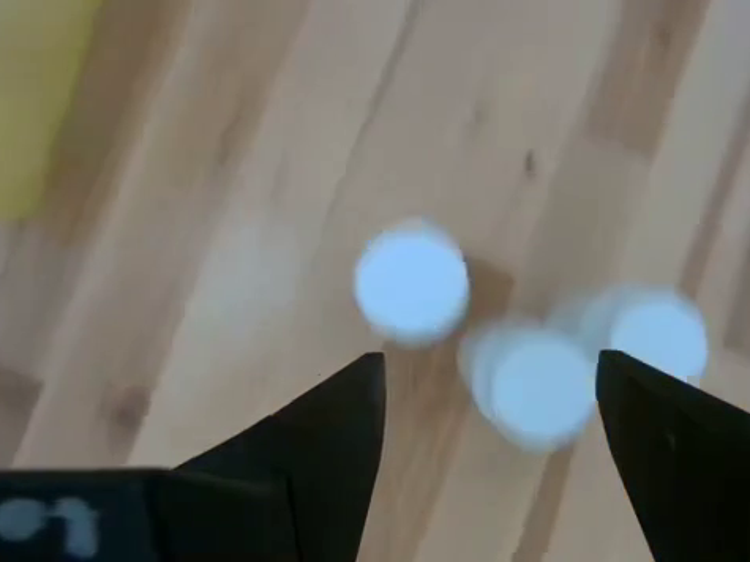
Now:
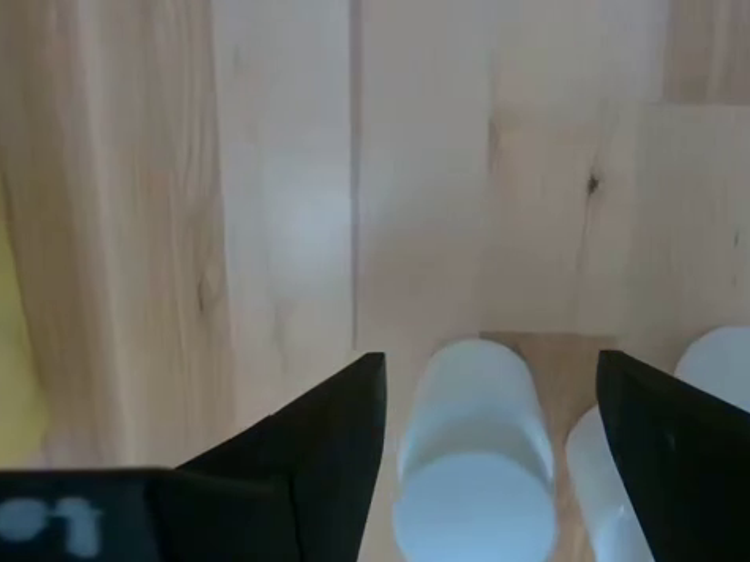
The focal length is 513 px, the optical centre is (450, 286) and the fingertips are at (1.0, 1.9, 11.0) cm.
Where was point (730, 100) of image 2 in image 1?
[624, 143]
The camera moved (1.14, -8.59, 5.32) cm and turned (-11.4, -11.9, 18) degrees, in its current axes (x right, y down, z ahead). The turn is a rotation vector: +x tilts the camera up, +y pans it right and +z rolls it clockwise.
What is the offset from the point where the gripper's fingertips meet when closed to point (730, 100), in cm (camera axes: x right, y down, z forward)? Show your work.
Same point in image 1: (624, 143)
Lens distortion: small
With the camera's turn undone = (624, 143) rotated by (11.4, 11.9, -18) degrees = (693, -71)
Disparity in y = -71 - 100 = -171 px
Pixels from centre = -71 - 286 = -357 px
Depth = (focal length × move down - pixels from centre × move ahead) / disparity = (513 × (-8.59) - (-357) × 5.32) / (-171) = (-4406.67 - (-1899.24)) / (-171) = -2507.43 / (-171) = 14.7 cm
Right of the camera = (x - centre x) × depth / focal length = (730 - 450) × 14.7 / 513 = 8.0 cm
Down from the camera = (y - centre y) × depth / focal length = (100 - 286) × 14.7 / 513 = -5.3 cm
Offset = (right, down, depth) - fingertips = (8.0, -5.3, 14.7) - (1.0, 1.9, 11.0) = (7.0, -7.2, 3.7) cm
Is that point where the fingertips would close? no
